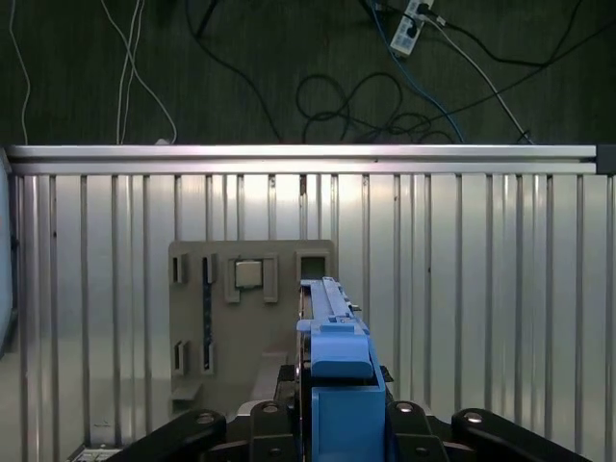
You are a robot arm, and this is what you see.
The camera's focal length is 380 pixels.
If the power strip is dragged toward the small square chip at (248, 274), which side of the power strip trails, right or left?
right
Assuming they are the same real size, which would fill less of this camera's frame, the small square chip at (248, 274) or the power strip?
the power strip
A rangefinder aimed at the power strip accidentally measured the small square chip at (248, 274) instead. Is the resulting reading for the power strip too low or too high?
too low
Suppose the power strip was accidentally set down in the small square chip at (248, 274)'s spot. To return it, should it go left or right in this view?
right
